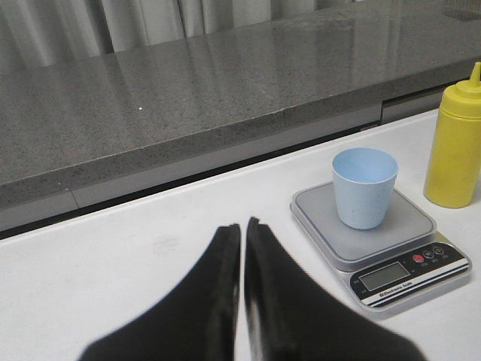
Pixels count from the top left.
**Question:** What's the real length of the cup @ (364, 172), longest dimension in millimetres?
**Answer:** ~101 mm.

